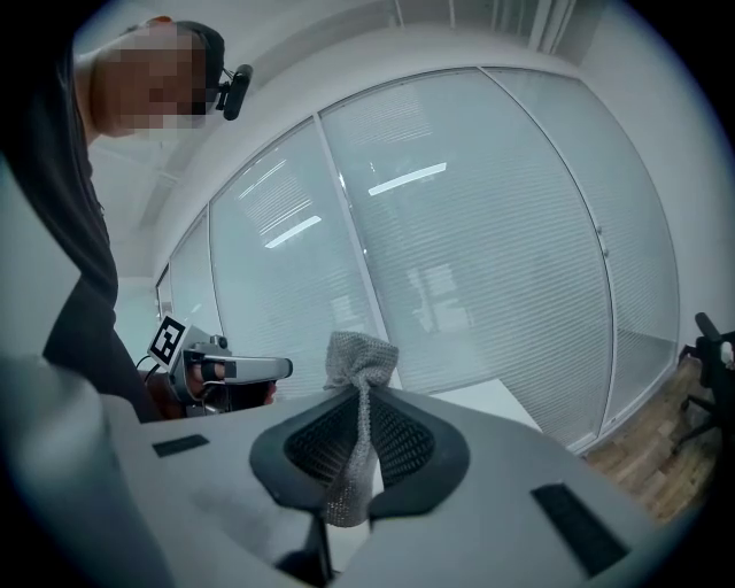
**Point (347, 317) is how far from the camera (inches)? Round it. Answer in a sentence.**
From where the picture was taken, point (347, 317) is about 28 in away.

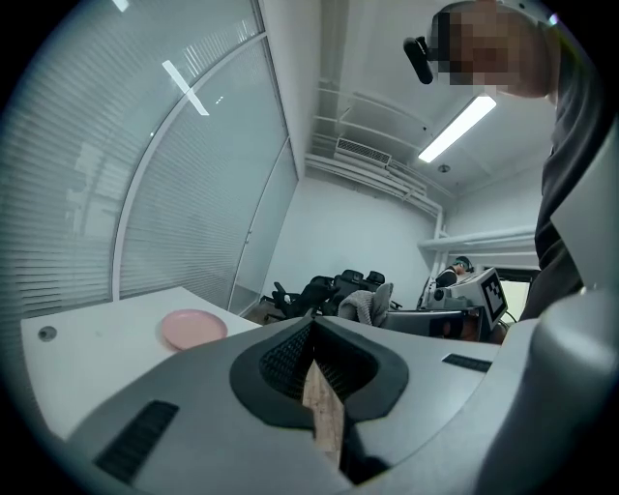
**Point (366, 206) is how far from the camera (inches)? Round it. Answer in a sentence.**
From where the picture was taken, point (366, 206) is about 102 in away.

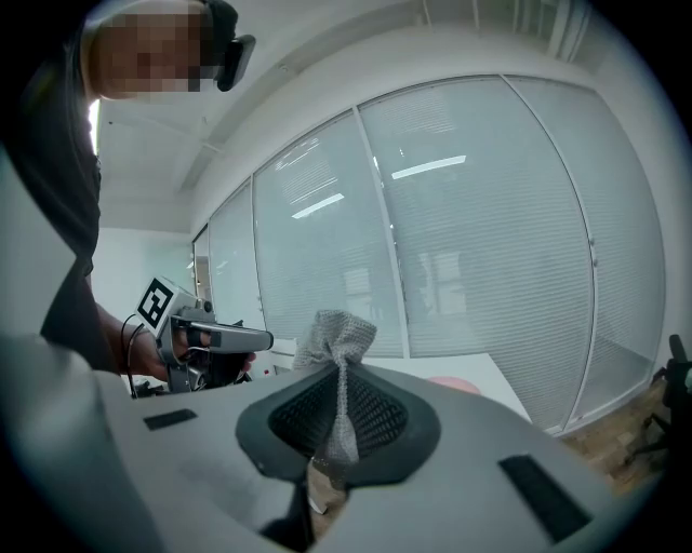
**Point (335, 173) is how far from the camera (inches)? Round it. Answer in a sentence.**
From where the picture was taken, point (335, 173) is about 35 in away.

